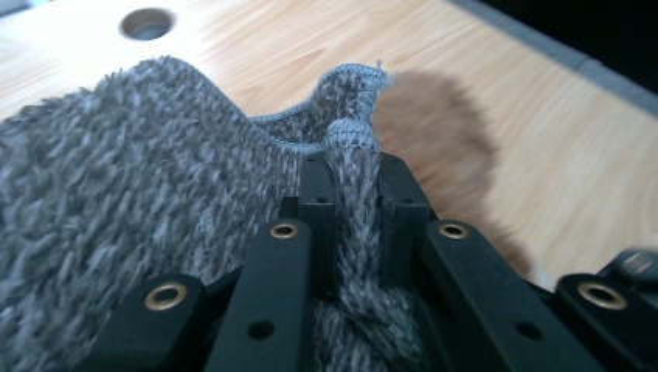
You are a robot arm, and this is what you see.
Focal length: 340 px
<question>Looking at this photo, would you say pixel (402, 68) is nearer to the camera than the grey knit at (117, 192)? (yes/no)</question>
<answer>No.</answer>
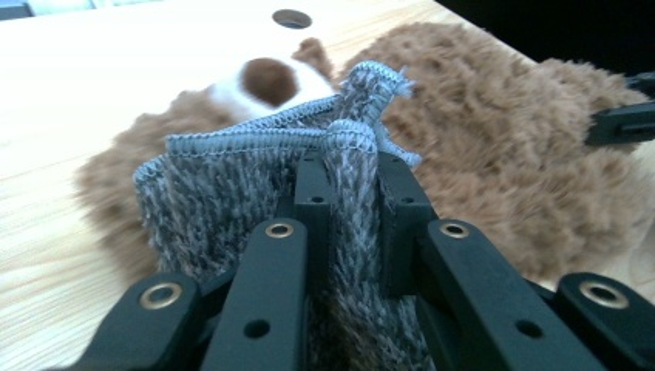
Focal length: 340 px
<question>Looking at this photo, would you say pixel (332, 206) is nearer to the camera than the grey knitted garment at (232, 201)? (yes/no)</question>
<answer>Yes.</answer>
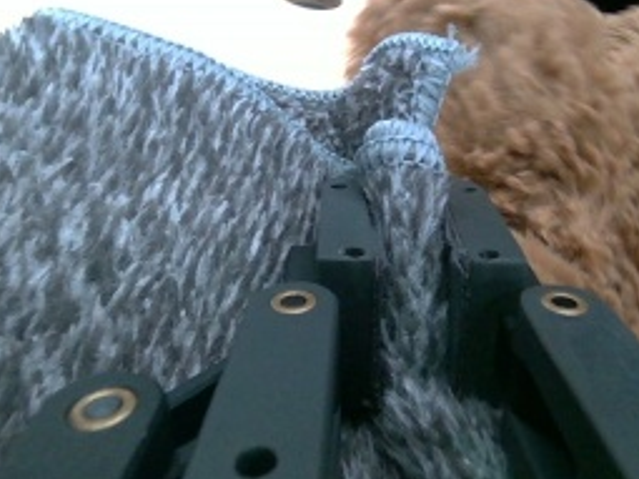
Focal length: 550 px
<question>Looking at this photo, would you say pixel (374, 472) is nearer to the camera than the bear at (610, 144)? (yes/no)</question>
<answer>Yes.</answer>
